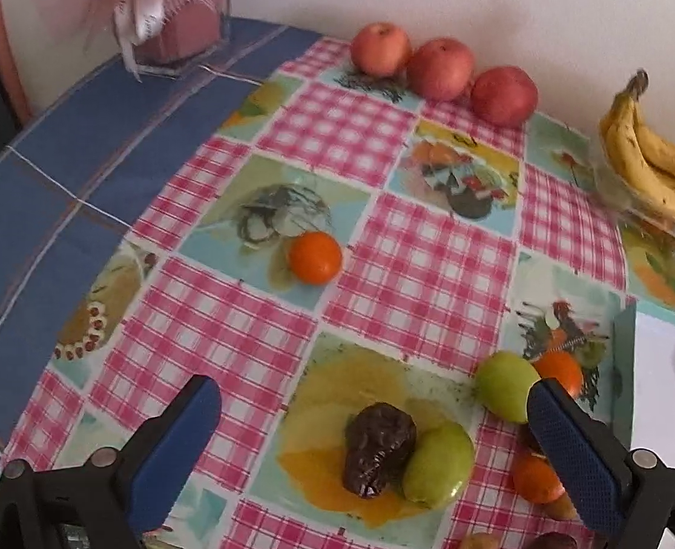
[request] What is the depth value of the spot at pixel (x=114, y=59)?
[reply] The camera is 15.5 in from the spot at pixel (x=114, y=59).
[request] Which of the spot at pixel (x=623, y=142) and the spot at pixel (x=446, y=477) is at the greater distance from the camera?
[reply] The spot at pixel (x=623, y=142), it's more distant.
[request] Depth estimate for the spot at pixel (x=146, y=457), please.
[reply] Roughly 2.6 in from the viewpoint.
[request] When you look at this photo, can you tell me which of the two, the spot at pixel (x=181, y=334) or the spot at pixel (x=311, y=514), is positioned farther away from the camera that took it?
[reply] The spot at pixel (x=181, y=334) is the more distant one.
